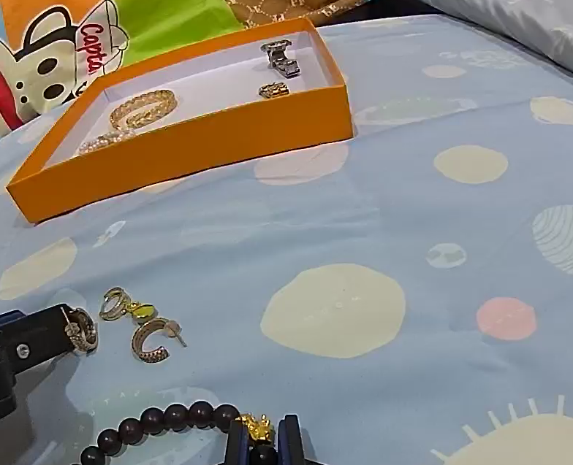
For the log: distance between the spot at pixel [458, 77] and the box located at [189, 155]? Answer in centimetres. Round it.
approximately 19 cm

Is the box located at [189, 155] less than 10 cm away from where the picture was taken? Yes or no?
no

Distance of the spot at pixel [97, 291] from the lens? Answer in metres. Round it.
approximately 0.19 m

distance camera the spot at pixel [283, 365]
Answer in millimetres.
approximately 138 mm

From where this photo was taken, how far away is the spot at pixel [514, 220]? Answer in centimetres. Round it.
approximately 16 cm

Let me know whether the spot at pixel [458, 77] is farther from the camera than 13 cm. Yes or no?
yes

